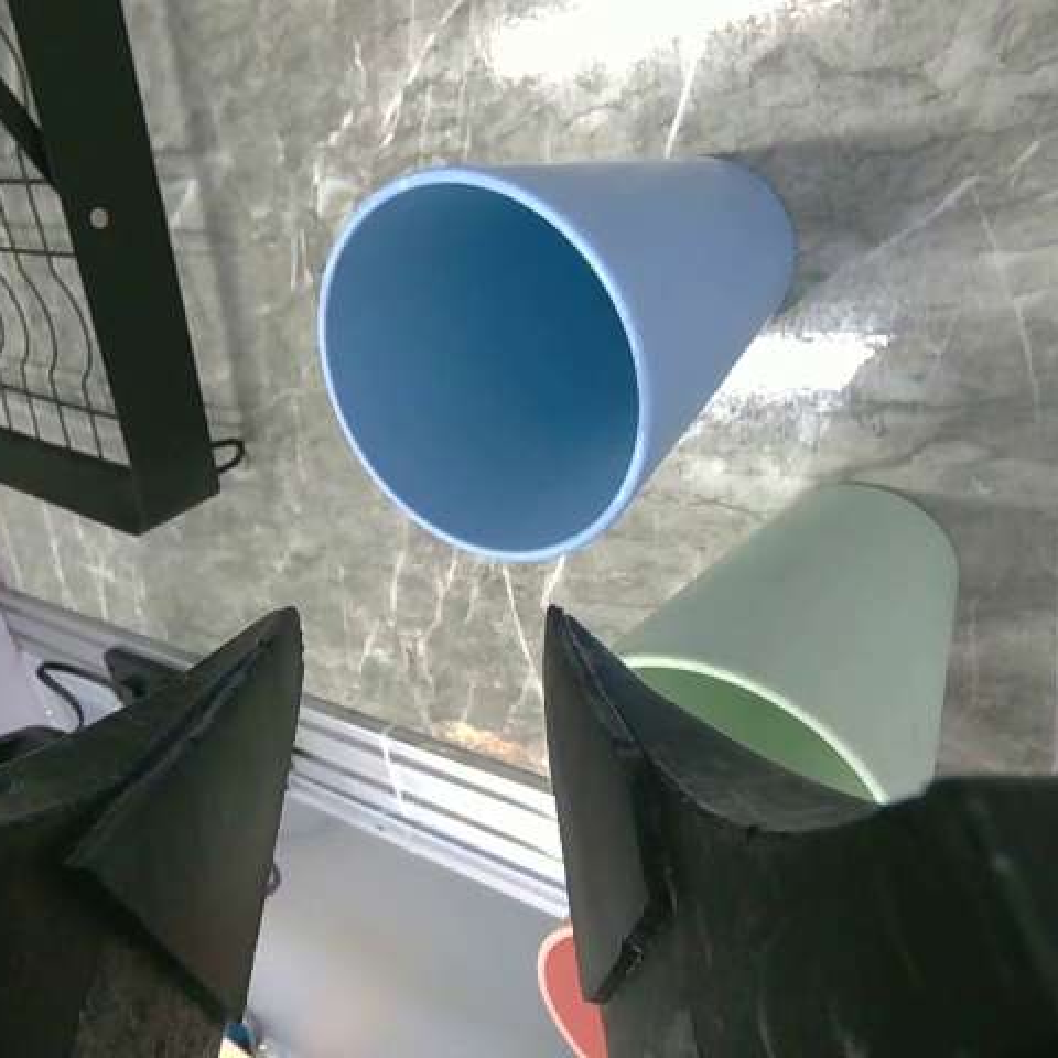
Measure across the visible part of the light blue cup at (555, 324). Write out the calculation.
Real size ~ 8.1 cm
Edge pixels: (550, 165), (563, 555)
Size in pixels = sqrt((563 - 550)**2 + (555 - 165)**2) = 390 px
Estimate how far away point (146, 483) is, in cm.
41.7
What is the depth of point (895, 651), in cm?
20.1
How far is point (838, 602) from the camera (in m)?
0.21
